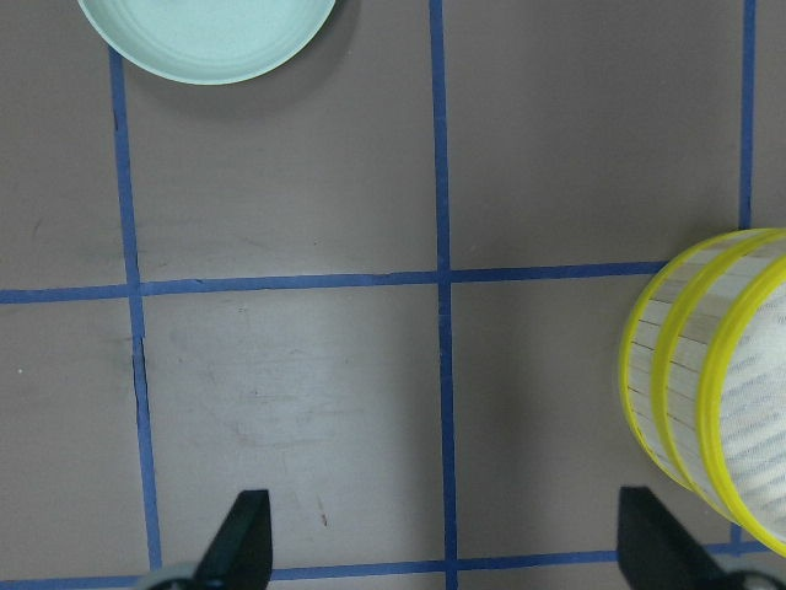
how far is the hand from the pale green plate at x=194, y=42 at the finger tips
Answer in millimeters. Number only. 394
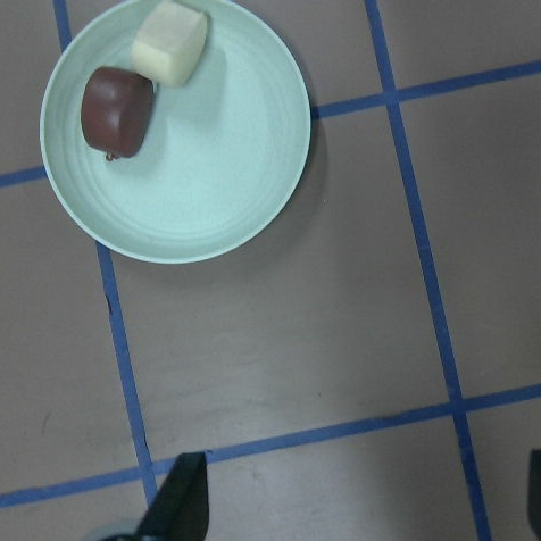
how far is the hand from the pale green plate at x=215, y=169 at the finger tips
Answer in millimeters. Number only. 295
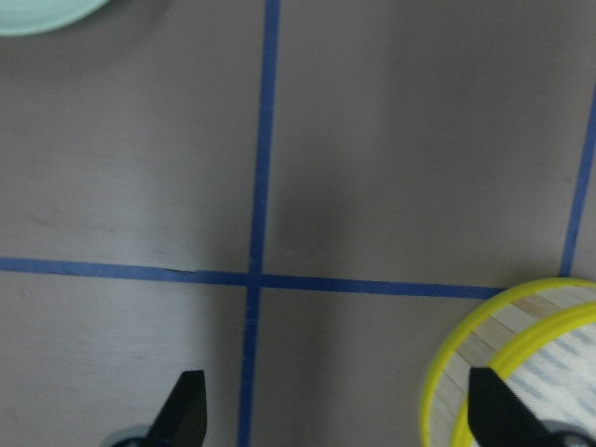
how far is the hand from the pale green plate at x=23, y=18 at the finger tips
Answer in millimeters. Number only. 277
